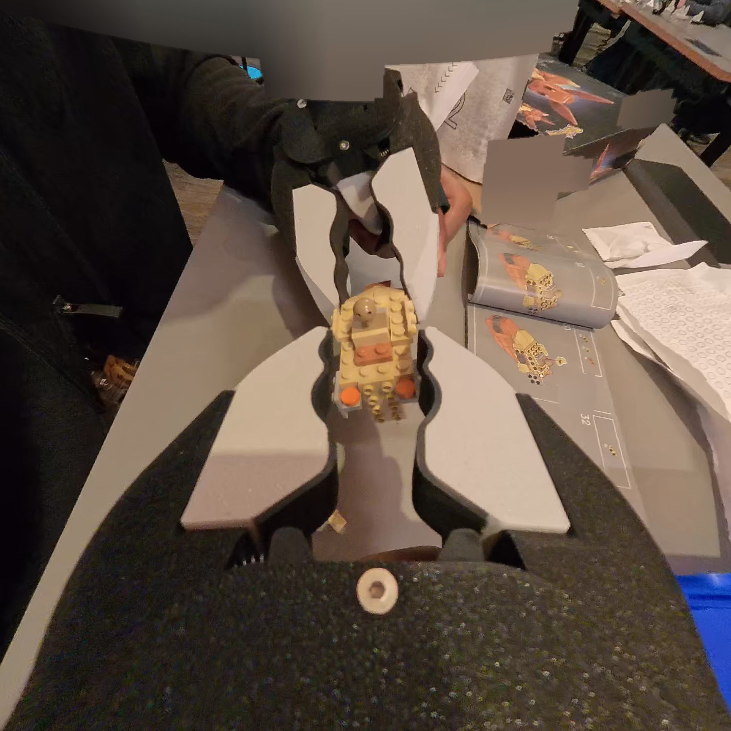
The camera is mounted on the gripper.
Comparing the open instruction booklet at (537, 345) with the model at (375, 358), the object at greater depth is the open instruction booklet.
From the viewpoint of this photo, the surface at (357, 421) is 0.249 m away.
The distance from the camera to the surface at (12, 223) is 0.189 m.
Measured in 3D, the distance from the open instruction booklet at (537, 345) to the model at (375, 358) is 0.221 m.
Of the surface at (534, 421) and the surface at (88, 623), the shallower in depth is the surface at (88, 623).
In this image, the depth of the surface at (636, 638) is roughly 0.049 m.
